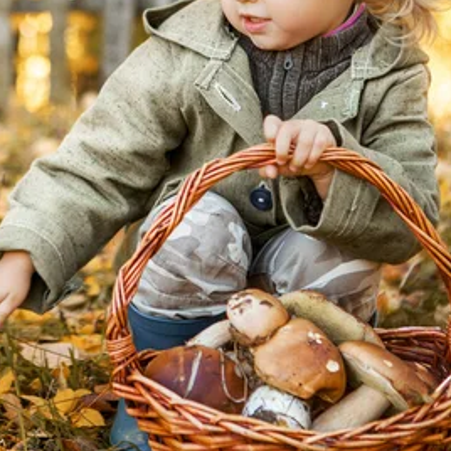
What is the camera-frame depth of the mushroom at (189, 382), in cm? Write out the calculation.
Opposite edges: (151, 359), (247, 394)
Physical size parallel to the image plane: about 14.3 cm
Size in the image = sqrt((247 - 151)^2 + (394 - 359)^2) = 102 px
Focal length: about 1020 px
Depth = focal length * physical size / size in the image = 1020 * 14.3 / 102 = 143.0 cm
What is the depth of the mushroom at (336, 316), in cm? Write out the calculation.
Opposite edges: (295, 291), (383, 347)
Physical size parallel to the image plane: about 15.5 cm
Size in the image = sqrt((383 - 295)^2 + (347 - 291)^2) = 104 px
Depth = focal length * physical size / size in the image = 1020 * 15.5 / 104 = 152.0 cm
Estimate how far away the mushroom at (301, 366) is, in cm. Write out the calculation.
Opposite edges: (294, 317), (294, 427)
Physical size parallel to the image plane: about 14.9 cm
Size in the image = 427 - 317 = 110 px
Depth = focal length * physical size / size in the image = 1020 * 14.9 / 110 = 138.2 cm
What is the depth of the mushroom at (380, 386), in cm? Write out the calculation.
Opposite edges: (312, 428), (434, 382)
Physical size parallel to the image plane: about 17.6 cm
Size in the image = sqrt((434 - 312)^2 + (428 - 382)^2) = 130 px
Depth = focal length * physical size / size in the image = 1020 * 17.6 / 130 = 138.1 cm
